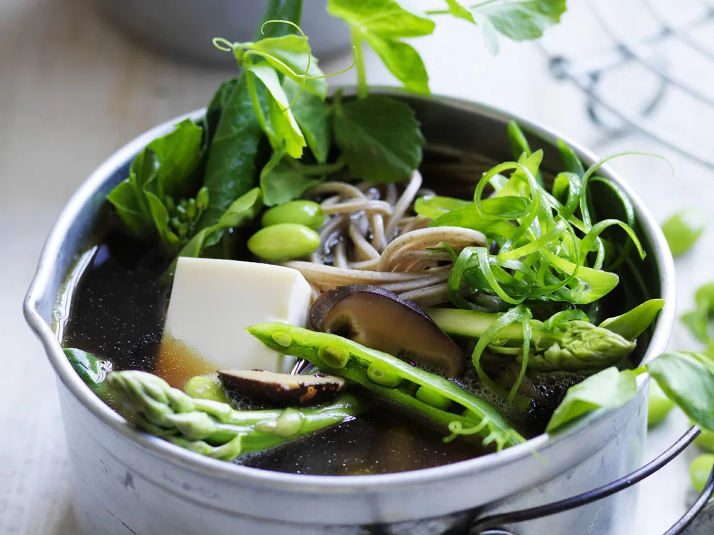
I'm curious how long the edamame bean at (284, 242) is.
0.018 m.
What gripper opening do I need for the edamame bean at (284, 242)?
0.009 m.
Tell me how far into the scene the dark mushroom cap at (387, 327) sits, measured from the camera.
0.269 m.
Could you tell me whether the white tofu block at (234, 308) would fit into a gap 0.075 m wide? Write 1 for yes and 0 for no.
1
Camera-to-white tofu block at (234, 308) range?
0.279 m.
